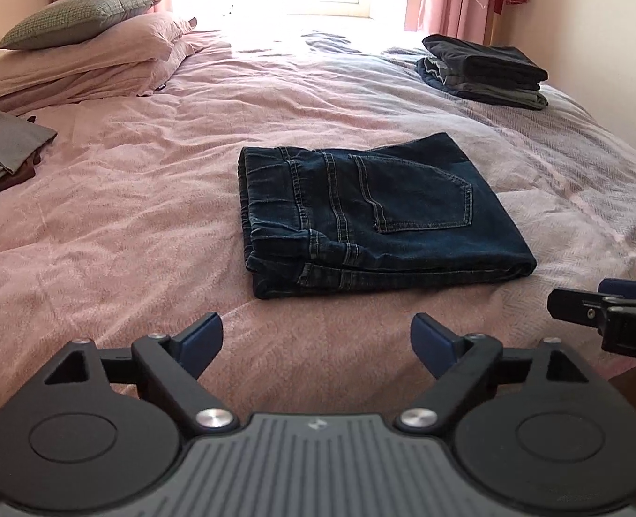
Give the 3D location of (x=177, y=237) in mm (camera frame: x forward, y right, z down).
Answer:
(340, -144, -20)

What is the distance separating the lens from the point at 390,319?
0.277 meters

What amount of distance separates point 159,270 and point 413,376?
0.786 feet

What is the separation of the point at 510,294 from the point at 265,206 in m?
0.257

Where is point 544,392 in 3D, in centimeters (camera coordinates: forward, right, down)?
(6.3, 5.0, 3.1)

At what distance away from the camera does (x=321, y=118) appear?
0.619m

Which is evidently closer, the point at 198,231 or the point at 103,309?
the point at 103,309

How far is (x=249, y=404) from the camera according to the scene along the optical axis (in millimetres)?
232

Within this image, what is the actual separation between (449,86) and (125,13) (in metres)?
0.941

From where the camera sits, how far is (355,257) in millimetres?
293

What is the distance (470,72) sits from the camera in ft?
2.342

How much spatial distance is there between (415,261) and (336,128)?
0.355 meters

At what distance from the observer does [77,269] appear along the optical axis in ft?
0.956

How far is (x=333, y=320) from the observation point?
274 mm

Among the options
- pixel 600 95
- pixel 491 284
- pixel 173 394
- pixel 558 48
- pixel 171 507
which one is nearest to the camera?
pixel 171 507

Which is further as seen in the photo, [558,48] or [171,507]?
[558,48]

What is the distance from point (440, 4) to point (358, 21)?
68.2cm

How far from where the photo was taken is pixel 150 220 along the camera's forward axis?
36.4cm

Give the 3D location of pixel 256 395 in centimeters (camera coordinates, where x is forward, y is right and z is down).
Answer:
(23.5, -4.4, 9.8)

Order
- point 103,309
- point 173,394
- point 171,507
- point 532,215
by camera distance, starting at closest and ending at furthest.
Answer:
1. point 171,507
2. point 173,394
3. point 103,309
4. point 532,215

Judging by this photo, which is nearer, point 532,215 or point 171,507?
point 171,507

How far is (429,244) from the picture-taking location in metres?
0.326

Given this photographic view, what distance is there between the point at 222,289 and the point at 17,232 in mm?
307
